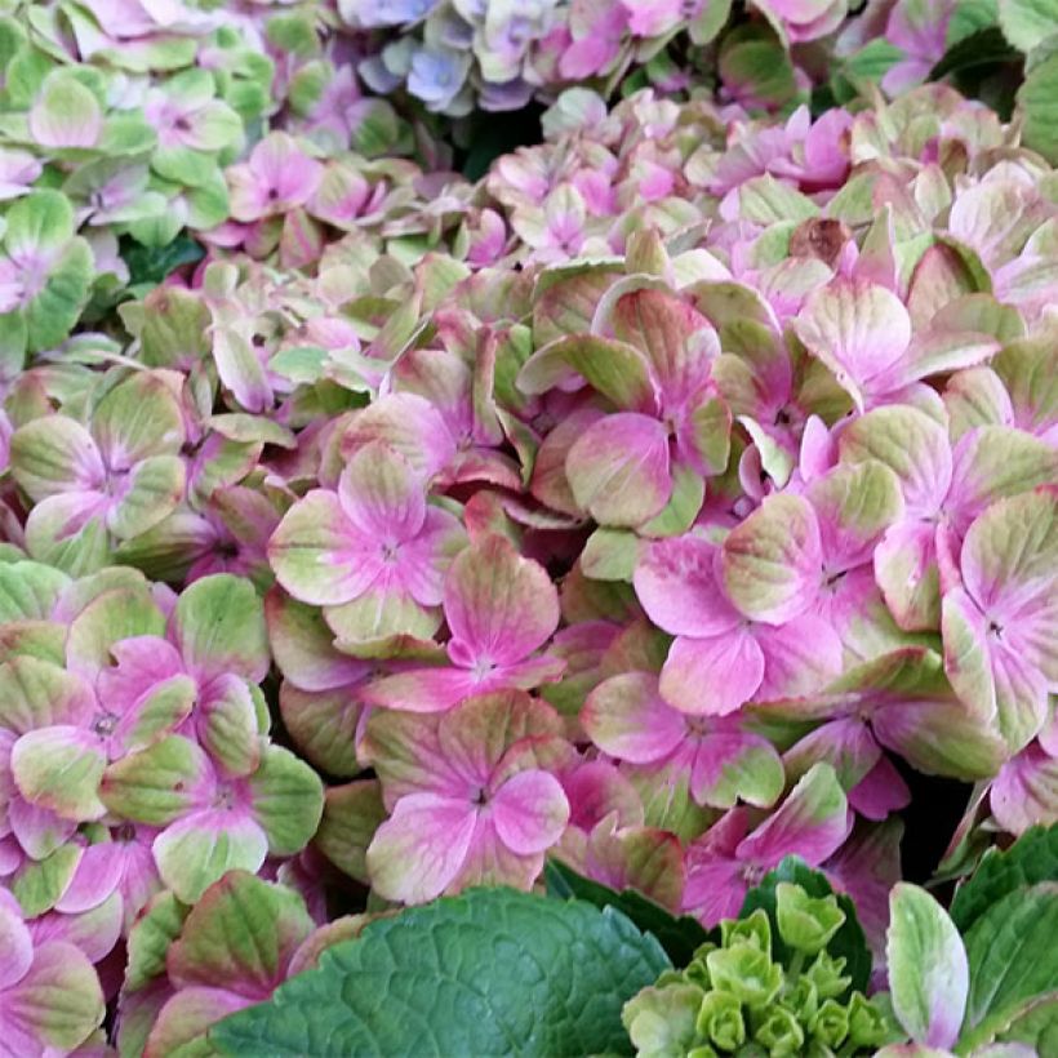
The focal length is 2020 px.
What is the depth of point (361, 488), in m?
0.379
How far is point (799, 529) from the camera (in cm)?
34.7
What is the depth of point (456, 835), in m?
0.357
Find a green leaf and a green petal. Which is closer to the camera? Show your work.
Green leaf: at (631, 906), depth ≈ 33.3 cm
Green petal: at (287, 800), depth ≈ 36.9 cm
Depths: 33.3 < 36.9
Answer: green leaf
